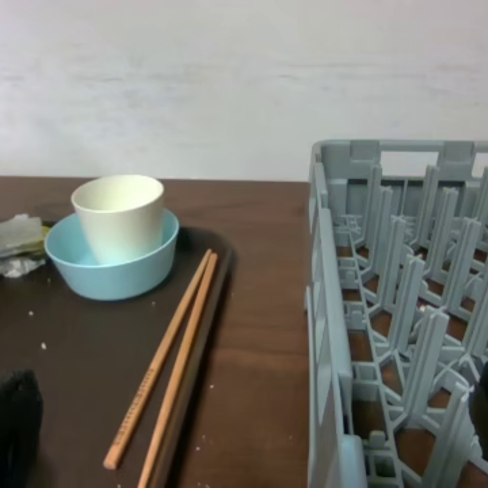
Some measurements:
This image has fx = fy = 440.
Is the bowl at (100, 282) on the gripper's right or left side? It's left for the bowl at (100, 282).
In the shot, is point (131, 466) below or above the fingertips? In the shot, point (131, 466) is below the fingertips.
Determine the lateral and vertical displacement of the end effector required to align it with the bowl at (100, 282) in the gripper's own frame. Shift 12.5 cm left and 11.1 cm down.
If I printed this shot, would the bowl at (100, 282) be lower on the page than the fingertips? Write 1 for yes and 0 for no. 0.
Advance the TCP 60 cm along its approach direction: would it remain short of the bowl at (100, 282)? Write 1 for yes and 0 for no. 0
